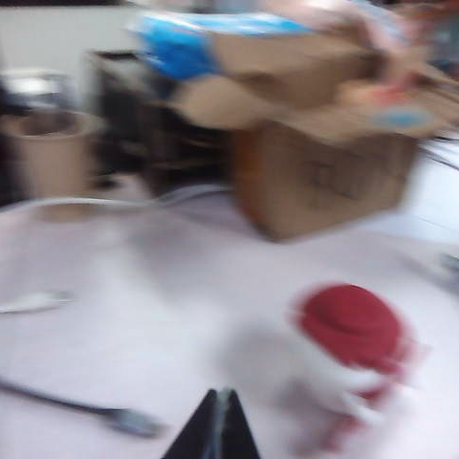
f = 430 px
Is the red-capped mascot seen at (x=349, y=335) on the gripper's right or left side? right
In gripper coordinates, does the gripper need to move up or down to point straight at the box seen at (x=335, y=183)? down
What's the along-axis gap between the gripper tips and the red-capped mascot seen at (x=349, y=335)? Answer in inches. 4.4 in
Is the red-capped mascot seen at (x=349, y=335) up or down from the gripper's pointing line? down
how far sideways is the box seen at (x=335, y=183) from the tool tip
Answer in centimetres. right 7.2 cm
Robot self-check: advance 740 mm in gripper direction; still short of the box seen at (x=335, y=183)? no
